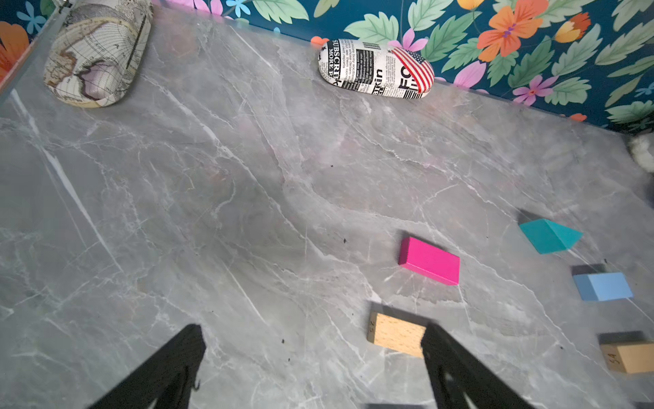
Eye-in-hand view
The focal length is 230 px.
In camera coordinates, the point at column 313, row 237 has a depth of 23.3 centimetres.
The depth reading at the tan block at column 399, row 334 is 20.5 centimetres.
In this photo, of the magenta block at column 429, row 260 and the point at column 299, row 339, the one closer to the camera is the point at column 299, row 339.
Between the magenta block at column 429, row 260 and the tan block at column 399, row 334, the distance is 7.6 centimetres.
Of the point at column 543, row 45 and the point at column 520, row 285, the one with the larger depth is the point at column 543, row 45.
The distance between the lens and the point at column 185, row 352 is 8.1 centimetres.
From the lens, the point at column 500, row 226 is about 28.9 centimetres away.
